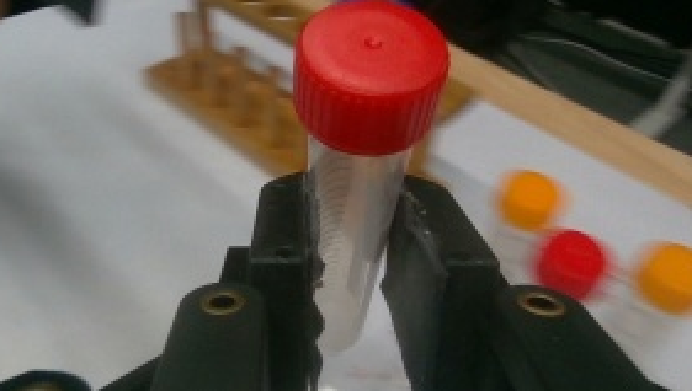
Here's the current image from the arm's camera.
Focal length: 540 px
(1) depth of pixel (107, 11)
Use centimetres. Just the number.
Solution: 49.7
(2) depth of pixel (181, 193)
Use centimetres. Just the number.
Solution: 33.4
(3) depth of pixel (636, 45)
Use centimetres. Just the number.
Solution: 194.9
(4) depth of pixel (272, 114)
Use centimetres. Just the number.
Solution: 33.6
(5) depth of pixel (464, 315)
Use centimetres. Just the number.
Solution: 7.7
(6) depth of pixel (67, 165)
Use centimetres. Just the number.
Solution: 33.8
